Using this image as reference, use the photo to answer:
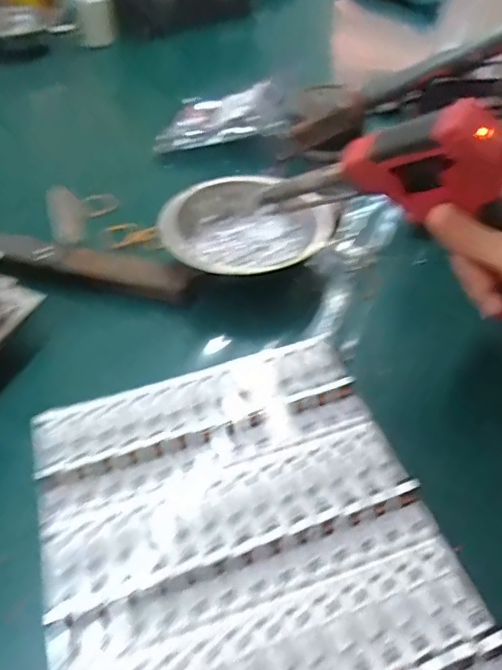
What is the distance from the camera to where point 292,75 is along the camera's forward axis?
1258 millimetres

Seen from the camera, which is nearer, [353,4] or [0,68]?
[0,68]

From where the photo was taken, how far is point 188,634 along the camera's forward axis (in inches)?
9.74

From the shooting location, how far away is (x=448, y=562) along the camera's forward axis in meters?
0.26

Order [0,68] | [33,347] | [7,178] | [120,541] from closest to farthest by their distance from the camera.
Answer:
1. [120,541]
2. [33,347]
3. [0,68]
4. [7,178]

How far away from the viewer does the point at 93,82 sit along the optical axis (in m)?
0.90

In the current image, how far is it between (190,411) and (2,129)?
80.8 centimetres

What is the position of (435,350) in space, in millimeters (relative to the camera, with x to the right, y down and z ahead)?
(121, 10, 344)

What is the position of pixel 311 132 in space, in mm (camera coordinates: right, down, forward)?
(54, -181, 467)

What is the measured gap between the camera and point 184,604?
0.839ft

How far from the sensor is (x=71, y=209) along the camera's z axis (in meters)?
0.49

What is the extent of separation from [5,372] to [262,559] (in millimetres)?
254

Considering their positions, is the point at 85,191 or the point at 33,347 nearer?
the point at 33,347

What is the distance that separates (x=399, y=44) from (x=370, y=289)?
35.23 inches

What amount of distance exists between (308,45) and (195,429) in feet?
3.83

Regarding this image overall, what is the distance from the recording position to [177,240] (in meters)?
0.39

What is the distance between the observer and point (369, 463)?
0.30m

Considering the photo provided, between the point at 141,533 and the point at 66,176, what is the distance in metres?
0.86

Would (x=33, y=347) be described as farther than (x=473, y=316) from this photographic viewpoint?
Yes

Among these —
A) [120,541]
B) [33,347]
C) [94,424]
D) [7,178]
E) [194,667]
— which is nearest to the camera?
[194,667]

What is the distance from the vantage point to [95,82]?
898 millimetres

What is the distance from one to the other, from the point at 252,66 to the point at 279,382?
0.93 m

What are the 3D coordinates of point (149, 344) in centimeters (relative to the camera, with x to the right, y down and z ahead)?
(-8.4, 0.8, 43.1)
